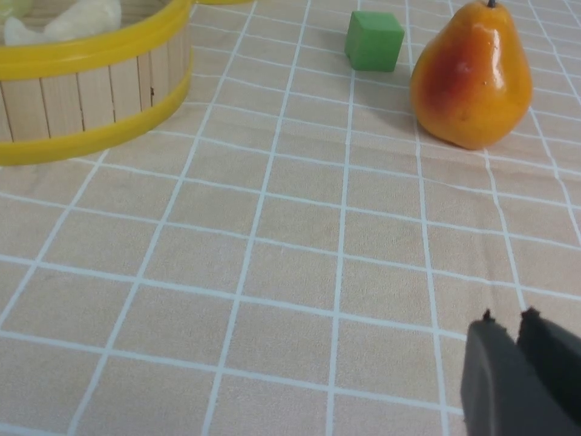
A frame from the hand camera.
20 cm — is the spot at (x=447, y=310) closer than that to the camera? Yes or no? Answer: no
Figure out whether the steamer located at (x=45, y=85) or the spot at (x=553, y=353) is nearer the camera. Answer: the spot at (x=553, y=353)
From where this photo was taken, how far away is the spot at (x=73, y=36)? Give it in cm. Answer: 34.0 cm
Please tell me the depth of the spot at (x=460, y=275) as seen from the camera. Give it in cm. Answer: 29.6 cm
Estimate the distance between the camera and the spot at (x=106, y=205). Give it in cm. Answer: 29.9 cm
Estimate the depth separation of the spot at (x=414, y=34) relative to the spot at (x=39, y=181). Give it in cm. Answer: 20.7 cm
